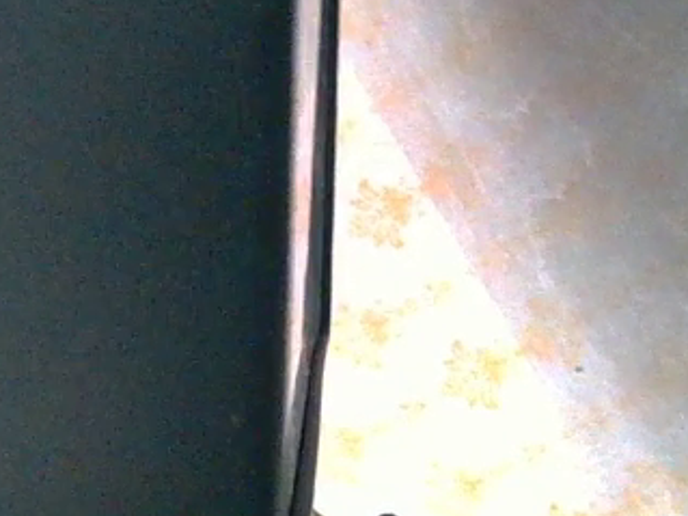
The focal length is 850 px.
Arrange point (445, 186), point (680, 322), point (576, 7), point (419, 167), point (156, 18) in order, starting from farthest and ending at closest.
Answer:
point (419, 167)
point (445, 186)
point (680, 322)
point (576, 7)
point (156, 18)

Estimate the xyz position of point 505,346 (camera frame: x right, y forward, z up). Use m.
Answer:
(0.120, 0.653, -0.068)

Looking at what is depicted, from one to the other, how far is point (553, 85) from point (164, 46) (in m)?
0.142

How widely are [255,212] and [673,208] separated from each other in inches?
4.67

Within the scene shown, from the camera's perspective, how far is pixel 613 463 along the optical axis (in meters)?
0.452

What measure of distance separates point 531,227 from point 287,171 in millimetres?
249

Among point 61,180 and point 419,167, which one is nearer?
point 61,180

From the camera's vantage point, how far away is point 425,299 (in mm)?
656

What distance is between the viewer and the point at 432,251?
25.79 inches

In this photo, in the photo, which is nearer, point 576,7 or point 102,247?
point 102,247

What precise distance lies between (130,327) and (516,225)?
276mm

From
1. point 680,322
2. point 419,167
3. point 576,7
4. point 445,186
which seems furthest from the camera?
point 419,167

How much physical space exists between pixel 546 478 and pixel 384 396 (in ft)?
0.443

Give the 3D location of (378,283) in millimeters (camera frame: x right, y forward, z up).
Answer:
(25, 658, -21)

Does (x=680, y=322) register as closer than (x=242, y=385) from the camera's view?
No

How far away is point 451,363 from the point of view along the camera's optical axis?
2.149 ft

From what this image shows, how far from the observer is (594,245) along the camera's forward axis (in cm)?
21.8

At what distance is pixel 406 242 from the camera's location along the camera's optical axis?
65.6 centimetres

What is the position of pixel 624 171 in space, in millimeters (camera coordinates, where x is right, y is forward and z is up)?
(51, 165, 16)

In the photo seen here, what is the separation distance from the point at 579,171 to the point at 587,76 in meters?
0.042

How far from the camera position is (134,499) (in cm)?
5.5

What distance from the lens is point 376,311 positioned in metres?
0.658

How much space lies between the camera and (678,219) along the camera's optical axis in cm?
15.2
